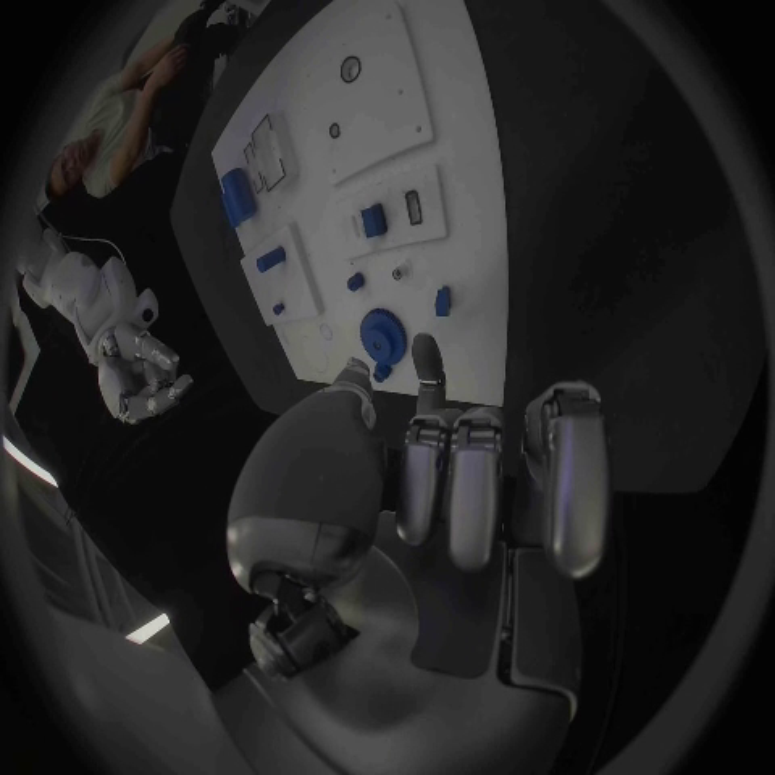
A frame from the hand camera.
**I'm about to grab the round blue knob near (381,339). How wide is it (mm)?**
52 mm.

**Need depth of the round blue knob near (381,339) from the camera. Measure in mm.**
249 mm.

